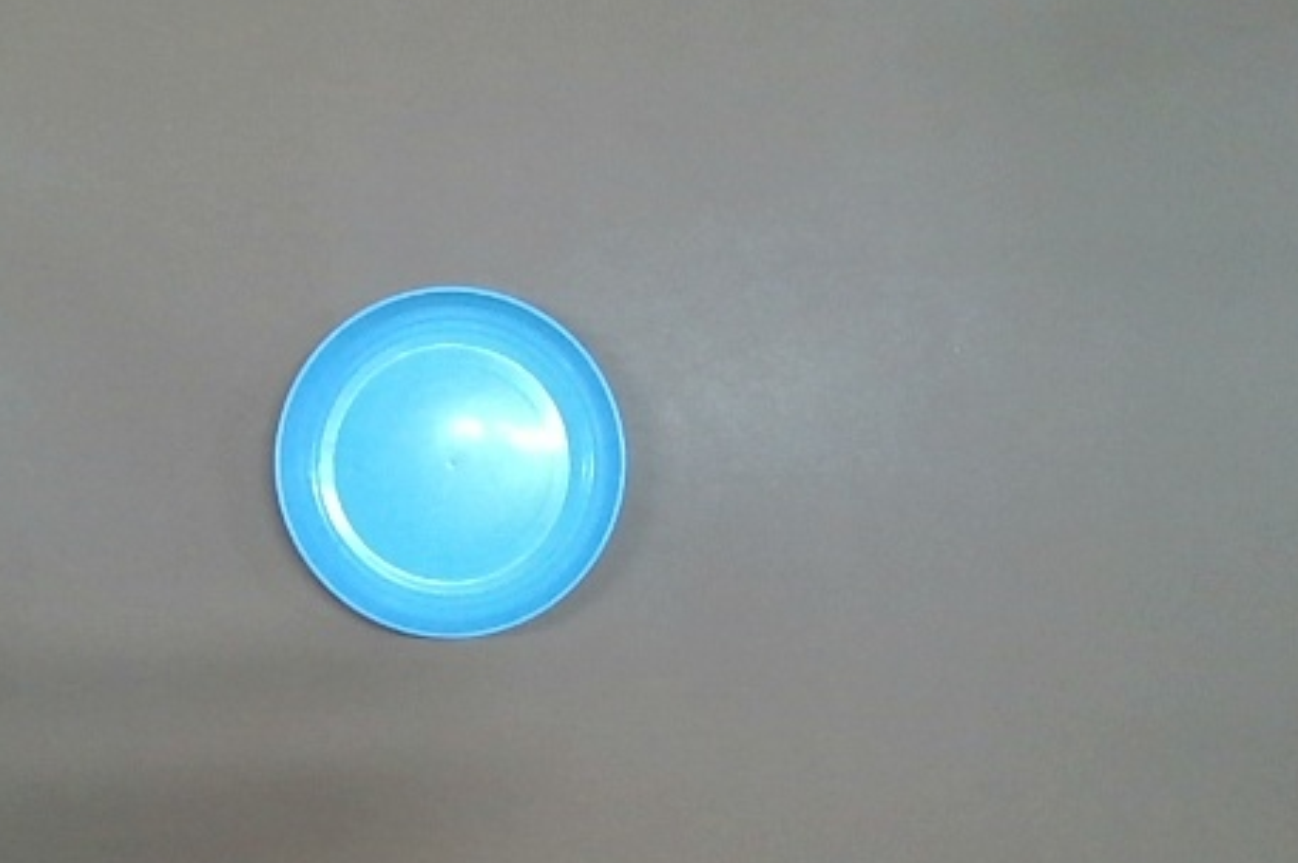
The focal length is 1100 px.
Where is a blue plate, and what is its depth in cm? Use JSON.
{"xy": [447, 447], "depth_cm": 63.4}
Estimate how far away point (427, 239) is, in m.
0.637
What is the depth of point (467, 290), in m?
0.621
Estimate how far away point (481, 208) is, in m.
0.636
